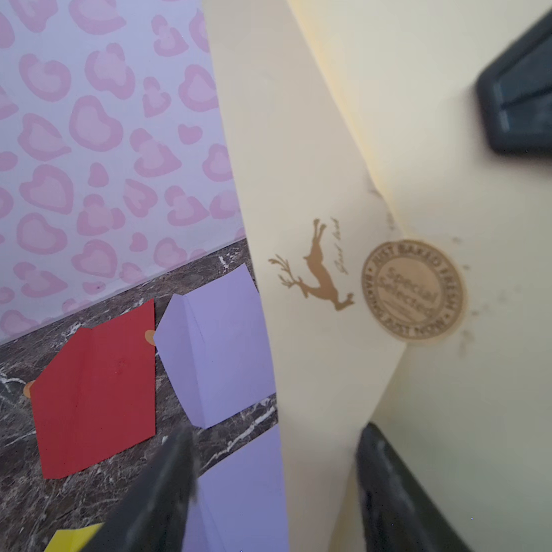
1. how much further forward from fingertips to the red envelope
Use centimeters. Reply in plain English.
About 26.0 cm.
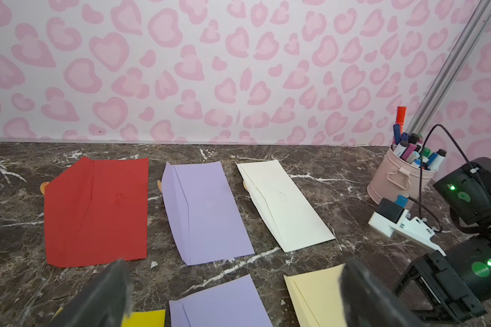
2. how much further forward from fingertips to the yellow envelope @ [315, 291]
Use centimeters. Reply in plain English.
About 17.2 cm.
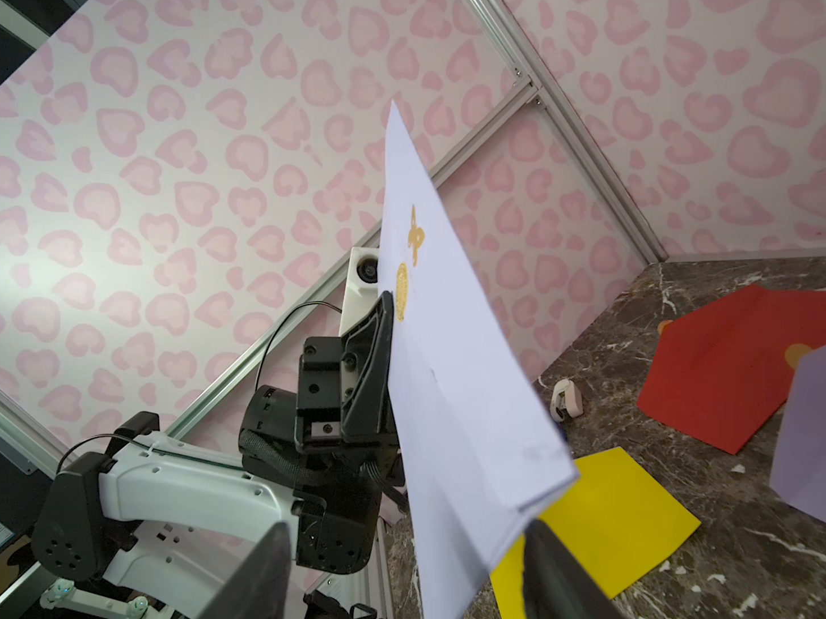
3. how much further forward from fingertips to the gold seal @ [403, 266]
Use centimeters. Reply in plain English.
About 10.1 cm.
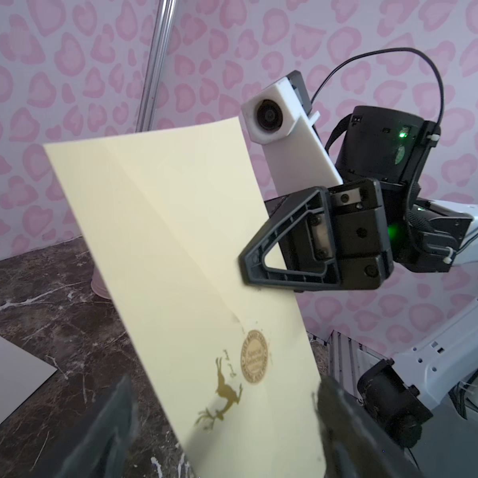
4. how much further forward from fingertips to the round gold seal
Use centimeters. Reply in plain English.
About 4.1 cm.
